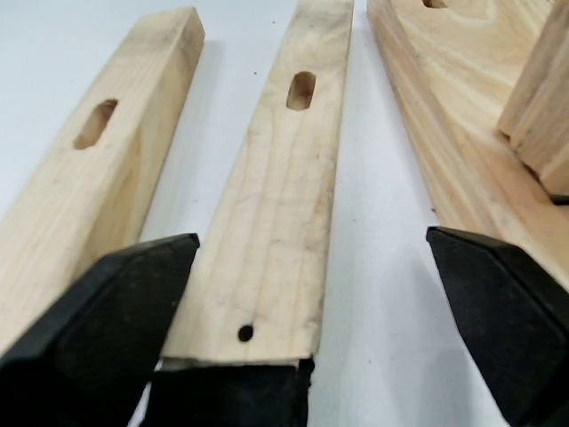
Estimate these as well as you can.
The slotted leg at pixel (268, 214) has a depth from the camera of 0.095 m.
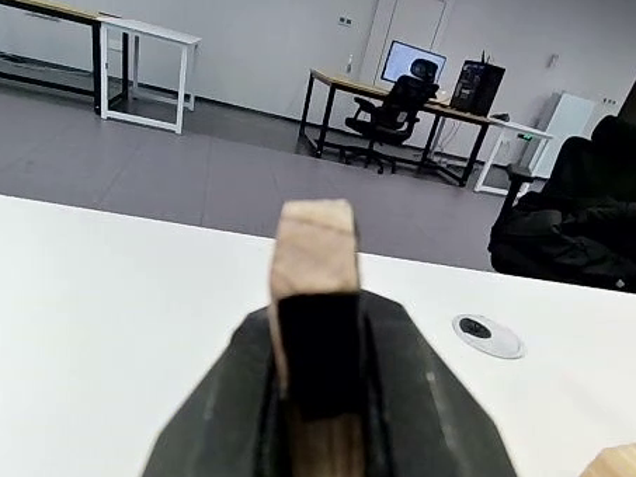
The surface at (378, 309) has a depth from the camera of 0.081 m.
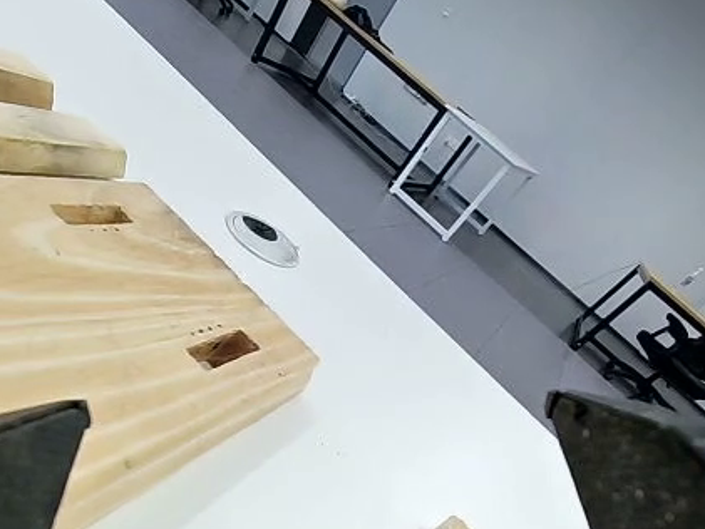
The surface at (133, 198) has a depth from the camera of 0.255 m.
